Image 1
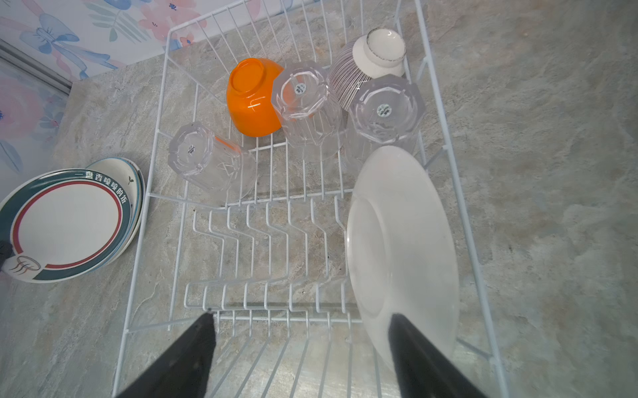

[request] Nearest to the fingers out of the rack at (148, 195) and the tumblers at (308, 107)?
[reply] The tumblers
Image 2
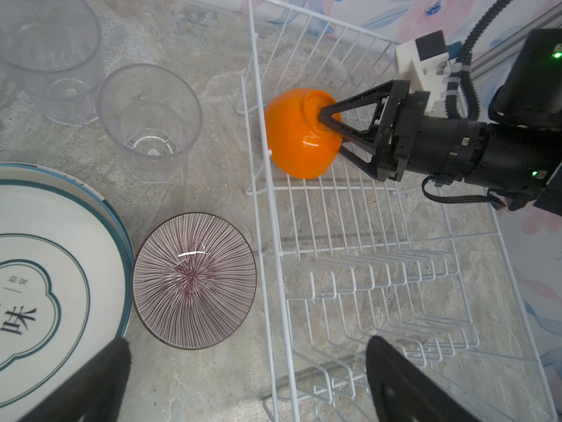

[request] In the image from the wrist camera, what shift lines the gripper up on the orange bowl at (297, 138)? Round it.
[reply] 6 cm right, 3 cm up
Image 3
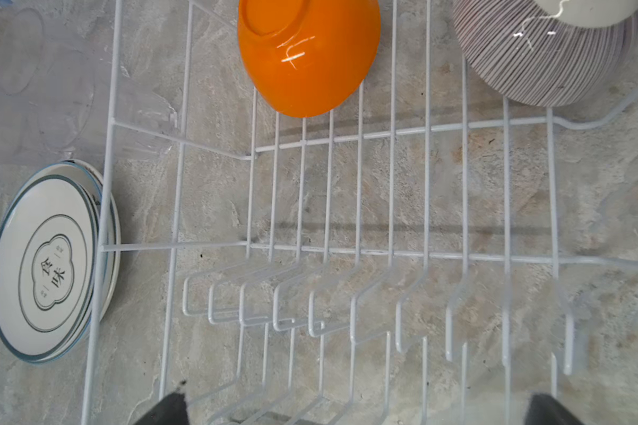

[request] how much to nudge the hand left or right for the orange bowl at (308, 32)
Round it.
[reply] 3 cm left
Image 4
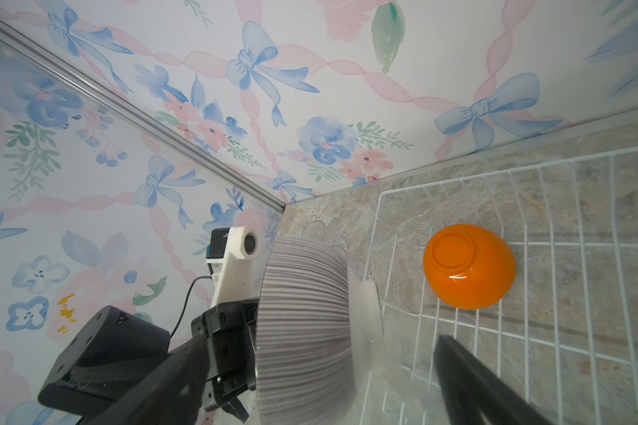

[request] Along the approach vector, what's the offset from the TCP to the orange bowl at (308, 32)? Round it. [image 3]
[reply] 20 cm
